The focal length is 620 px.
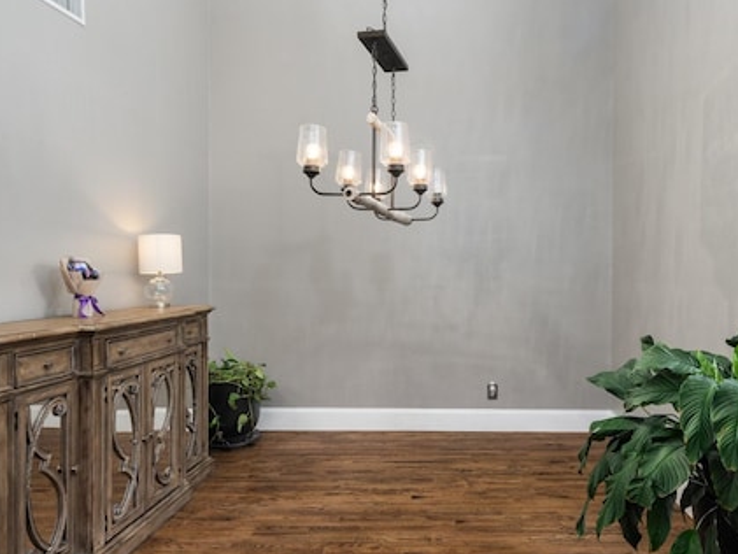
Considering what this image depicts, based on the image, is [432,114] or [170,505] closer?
[170,505]

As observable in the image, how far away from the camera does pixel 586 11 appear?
15.9 ft

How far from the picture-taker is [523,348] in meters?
4.89

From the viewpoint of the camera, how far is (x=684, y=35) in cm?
329

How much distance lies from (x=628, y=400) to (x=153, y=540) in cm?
236

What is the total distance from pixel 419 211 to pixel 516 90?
4.07 feet

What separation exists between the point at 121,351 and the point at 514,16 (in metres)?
3.87

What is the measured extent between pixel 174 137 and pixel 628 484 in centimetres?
392

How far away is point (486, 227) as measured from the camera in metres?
4.94

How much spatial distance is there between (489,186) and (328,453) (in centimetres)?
240

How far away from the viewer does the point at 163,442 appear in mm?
3405

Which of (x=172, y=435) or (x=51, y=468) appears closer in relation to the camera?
(x=51, y=468)

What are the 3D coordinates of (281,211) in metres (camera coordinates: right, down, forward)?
(-0.69, -0.53, 5.15)

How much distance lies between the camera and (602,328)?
481cm

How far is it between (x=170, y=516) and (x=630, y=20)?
4.39 meters

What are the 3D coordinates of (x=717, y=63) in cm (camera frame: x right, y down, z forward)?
(168, -103, 286)

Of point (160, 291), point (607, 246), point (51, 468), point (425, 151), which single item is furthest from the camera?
point (607, 246)

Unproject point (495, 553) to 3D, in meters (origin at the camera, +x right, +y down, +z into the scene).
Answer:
(0.58, 1.27, 2.76)

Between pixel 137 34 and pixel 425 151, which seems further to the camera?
pixel 137 34

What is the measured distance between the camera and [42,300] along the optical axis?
3.16m

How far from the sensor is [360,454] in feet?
14.3

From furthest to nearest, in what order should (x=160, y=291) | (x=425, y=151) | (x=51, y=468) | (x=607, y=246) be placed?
(x=607, y=246) > (x=160, y=291) > (x=425, y=151) > (x=51, y=468)

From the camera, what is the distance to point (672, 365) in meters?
1.83
